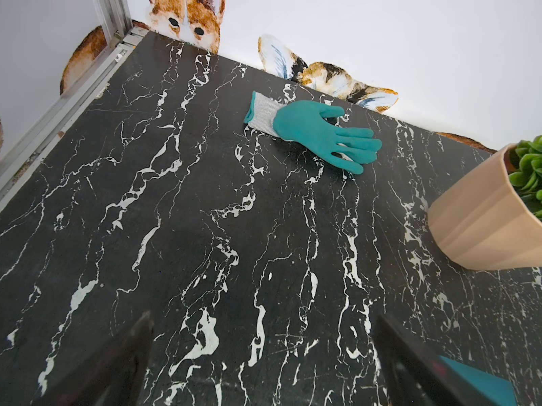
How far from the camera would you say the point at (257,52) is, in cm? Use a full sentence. The point at (257,52) lies at roughly 44 cm from the camera.
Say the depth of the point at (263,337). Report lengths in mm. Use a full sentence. Seen from the camera, the point at (263,337) lies at a depth of 237 mm.
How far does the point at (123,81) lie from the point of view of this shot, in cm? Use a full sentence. In camera coordinates, the point at (123,81) has a depth of 34 cm.
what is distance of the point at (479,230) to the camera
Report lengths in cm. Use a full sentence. The camera is separated from the point at (479,230) by 28 cm.
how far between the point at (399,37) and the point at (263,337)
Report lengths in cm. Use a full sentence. The estimated distance from the point at (263,337) to the point at (399,37) is 48 cm.
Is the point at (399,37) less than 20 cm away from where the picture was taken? No.
